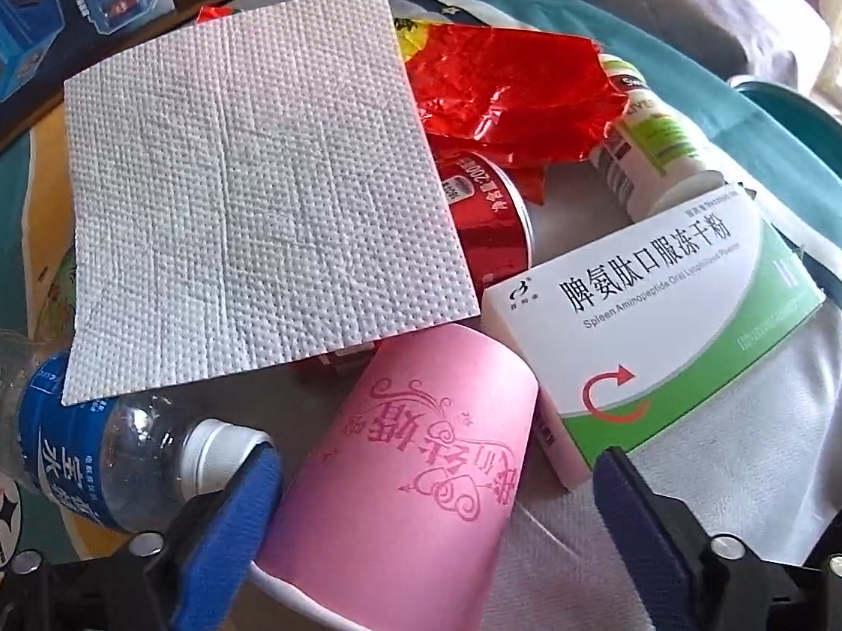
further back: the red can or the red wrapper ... the red wrapper
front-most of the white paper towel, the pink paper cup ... the pink paper cup
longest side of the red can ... 4.7 centimeters
